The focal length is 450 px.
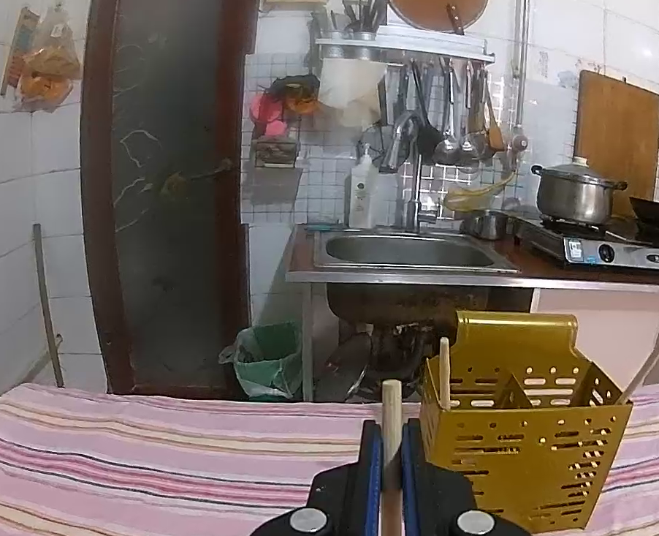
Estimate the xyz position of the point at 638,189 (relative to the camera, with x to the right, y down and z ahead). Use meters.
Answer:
(1.251, -0.368, 1.527)

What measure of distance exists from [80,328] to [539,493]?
5.968 feet

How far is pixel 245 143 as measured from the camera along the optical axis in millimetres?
1491

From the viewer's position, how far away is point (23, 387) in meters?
0.475

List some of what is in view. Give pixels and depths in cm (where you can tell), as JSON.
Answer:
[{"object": "sink", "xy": [408, 252]}, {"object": "green-lined bin", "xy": [265, 359]}, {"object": "pink striped tablecloth", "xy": [97, 480], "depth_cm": 34.4}, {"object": "pot", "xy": [576, 194], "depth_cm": 116.3}, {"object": "gold perforated utensil holder", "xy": [526, 450], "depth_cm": 27.3}]

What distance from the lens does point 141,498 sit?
1.086 feet

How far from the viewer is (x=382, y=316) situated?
44.97 inches

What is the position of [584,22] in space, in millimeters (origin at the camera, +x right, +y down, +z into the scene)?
(945, -1009, 1375)

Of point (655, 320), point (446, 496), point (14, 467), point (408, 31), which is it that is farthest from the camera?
point (408, 31)

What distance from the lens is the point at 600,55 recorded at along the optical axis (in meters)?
1.411

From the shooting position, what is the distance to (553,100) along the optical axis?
145.7 cm

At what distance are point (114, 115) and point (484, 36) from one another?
134.4cm

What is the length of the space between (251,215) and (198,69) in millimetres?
564

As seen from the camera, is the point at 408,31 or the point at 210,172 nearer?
the point at 408,31

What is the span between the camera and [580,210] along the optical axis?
116.7 centimetres

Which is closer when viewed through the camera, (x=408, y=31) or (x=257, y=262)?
(x=408, y=31)

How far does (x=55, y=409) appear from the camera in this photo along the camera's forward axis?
440 millimetres

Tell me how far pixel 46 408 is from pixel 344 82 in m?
1.175
